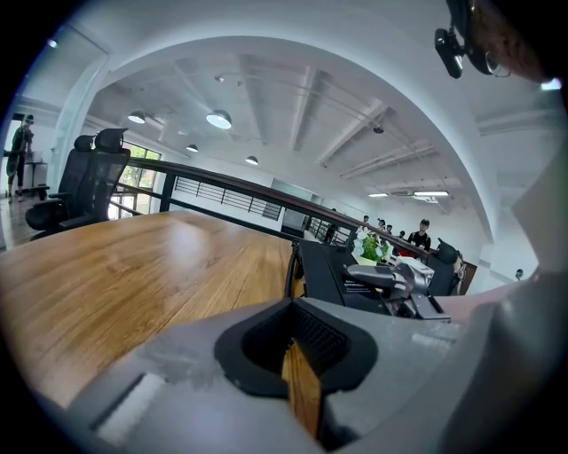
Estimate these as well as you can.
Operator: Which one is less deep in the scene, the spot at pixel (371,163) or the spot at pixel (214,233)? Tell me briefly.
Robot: The spot at pixel (214,233) sits closer.
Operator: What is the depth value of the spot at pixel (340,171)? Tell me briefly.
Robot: I'd estimate 507.1cm.
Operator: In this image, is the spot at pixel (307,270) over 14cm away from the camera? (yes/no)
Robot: yes
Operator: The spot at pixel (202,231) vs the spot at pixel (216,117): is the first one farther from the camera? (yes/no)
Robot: no
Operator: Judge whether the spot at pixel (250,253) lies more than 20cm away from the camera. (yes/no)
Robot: yes
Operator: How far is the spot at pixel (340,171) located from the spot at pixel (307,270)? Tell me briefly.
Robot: 588.0cm
